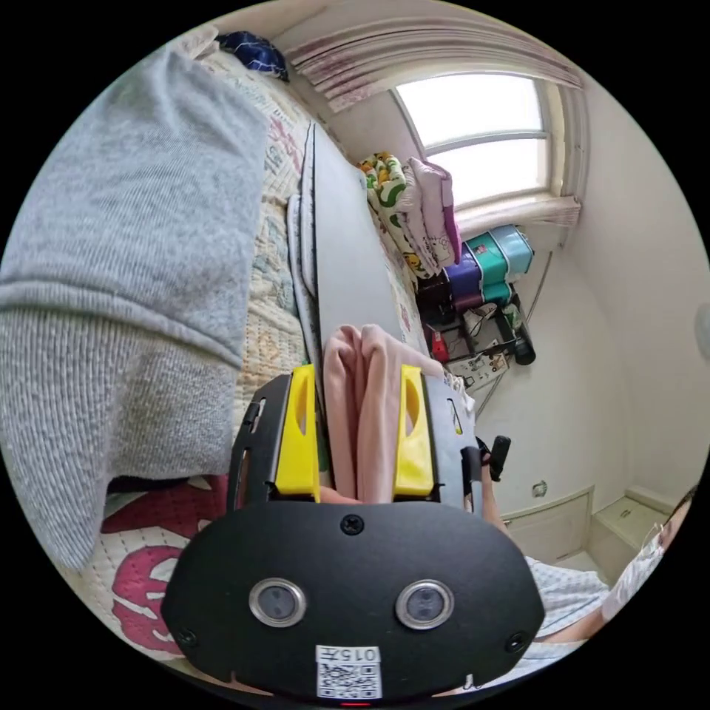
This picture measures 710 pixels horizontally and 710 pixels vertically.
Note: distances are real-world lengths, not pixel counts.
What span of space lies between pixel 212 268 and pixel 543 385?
12.099 feet

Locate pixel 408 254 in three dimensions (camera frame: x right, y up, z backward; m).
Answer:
(0.485, 1.018, -1.771)

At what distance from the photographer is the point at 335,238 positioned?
1.618ft

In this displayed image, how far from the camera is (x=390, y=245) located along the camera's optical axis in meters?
1.588

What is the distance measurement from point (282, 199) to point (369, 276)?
384 millimetres

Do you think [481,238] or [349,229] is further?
[481,238]

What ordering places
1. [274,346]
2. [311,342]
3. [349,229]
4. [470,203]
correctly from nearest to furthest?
[274,346] < [311,342] < [349,229] < [470,203]

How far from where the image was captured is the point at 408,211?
1.271 m

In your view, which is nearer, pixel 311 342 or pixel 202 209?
pixel 202 209

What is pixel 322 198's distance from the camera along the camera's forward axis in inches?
19.39

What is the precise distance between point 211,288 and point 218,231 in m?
0.041

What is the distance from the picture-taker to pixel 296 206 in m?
0.390

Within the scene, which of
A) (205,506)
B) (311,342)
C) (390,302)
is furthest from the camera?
(390,302)

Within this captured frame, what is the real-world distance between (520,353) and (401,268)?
2.174 meters

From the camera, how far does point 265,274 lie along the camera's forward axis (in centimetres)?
28.8

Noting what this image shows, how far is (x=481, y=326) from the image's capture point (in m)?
2.695

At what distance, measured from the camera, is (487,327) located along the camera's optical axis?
9.265 ft

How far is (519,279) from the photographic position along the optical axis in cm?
270.1

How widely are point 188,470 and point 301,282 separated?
34.2 centimetres

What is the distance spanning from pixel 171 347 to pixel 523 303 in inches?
157.28

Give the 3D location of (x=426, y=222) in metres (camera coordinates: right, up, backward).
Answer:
(0.582, 1.171, -1.463)

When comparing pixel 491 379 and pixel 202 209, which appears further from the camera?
pixel 491 379

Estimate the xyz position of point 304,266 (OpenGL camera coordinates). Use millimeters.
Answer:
(-100, 181, -363)
